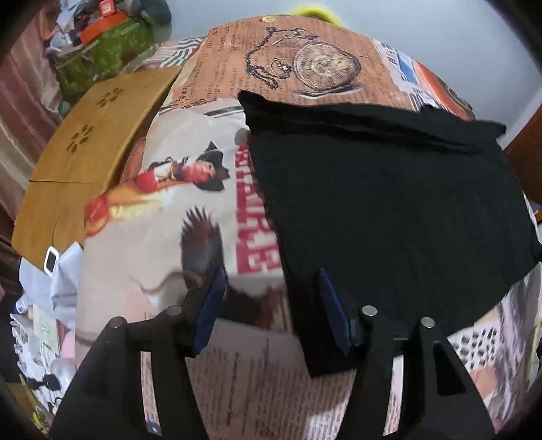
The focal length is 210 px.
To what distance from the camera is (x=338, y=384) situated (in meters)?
0.098

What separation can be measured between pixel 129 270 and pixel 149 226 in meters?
0.039

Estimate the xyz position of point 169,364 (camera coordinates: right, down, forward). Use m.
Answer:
(-0.032, 0.046, 0.048)

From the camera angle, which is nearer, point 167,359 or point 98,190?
point 167,359

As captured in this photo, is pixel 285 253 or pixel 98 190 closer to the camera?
pixel 285 253

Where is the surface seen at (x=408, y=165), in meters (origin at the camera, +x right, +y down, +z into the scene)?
(0.137, -0.054, 0.171)

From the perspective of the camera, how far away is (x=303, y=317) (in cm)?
11.9

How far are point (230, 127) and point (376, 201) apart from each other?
0.628 ft

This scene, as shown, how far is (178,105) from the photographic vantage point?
0.814 feet

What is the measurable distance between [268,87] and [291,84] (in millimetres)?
51

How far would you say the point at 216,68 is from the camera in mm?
280

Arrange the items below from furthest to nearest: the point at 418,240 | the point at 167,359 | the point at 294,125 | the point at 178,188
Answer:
1. the point at 294,125
2. the point at 178,188
3. the point at 418,240
4. the point at 167,359

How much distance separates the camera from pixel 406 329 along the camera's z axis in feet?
0.200

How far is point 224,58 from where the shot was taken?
29.4 centimetres

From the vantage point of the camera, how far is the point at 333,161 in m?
0.173

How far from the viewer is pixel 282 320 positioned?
120 mm

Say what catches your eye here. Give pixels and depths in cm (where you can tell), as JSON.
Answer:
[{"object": "wooden board", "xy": [88, 146]}, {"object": "printed cover", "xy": [176, 210], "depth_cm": 15.8}, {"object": "pocket watch", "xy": [325, 66], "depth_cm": 30.3}, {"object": "black hat", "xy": [218, 174], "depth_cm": 20.0}, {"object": "black cloth", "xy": [390, 203], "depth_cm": 15.2}]

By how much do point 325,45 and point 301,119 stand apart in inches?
11.11
